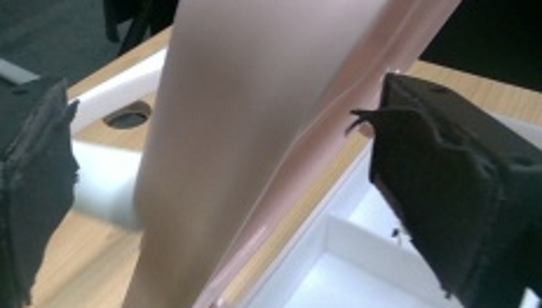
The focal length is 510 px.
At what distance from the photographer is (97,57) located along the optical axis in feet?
5.974

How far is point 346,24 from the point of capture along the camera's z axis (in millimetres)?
64

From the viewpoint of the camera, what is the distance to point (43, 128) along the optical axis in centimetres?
8.5

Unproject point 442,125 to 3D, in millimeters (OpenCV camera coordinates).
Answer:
(29, -5, 94)

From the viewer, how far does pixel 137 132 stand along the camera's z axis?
469mm

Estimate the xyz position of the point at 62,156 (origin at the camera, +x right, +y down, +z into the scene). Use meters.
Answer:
(-0.041, 0.001, 0.095)

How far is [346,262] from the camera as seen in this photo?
0.231m

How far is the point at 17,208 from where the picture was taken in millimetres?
75

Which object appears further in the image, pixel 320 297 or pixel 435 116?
pixel 320 297

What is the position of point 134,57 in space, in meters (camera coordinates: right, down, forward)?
(-0.158, -0.112, 0.571)

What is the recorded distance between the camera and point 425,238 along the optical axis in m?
0.099

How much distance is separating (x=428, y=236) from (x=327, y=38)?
1.88 inches

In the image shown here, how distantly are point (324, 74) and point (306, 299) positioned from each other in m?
0.165

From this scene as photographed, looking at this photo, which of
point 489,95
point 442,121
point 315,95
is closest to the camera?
point 315,95

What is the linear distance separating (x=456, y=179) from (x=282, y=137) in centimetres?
3.0

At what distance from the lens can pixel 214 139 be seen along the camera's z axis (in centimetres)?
8.7

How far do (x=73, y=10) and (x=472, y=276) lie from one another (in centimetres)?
233.0

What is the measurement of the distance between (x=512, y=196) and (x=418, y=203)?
0.023m

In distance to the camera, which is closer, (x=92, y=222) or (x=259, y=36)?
(x=259, y=36)

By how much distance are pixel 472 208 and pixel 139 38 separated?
60.78 inches

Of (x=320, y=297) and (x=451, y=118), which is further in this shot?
(x=320, y=297)

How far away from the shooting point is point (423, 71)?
1.868 ft

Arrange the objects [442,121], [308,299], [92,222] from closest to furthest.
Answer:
[442,121], [308,299], [92,222]
